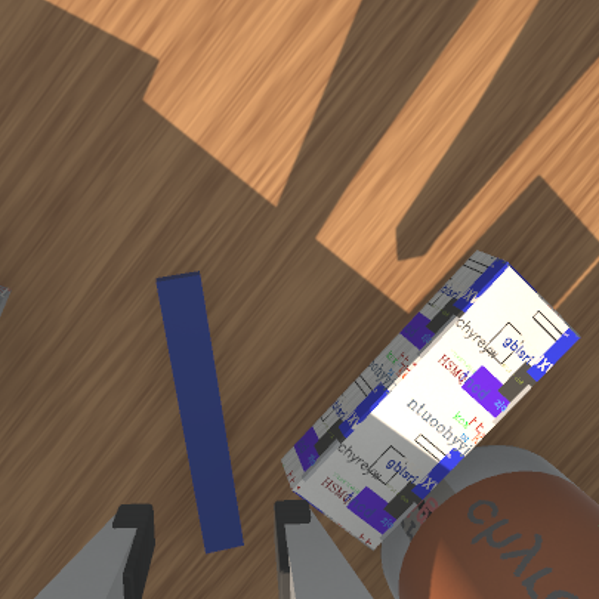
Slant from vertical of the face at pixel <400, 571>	0 degrees
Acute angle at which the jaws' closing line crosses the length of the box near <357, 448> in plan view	46 degrees
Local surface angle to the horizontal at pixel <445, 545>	90 degrees
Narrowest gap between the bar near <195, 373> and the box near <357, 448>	0.7 in
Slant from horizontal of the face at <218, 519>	0 degrees
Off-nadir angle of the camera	22 degrees
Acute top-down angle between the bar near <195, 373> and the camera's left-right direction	84 degrees
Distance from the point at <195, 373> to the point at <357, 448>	2.1 in
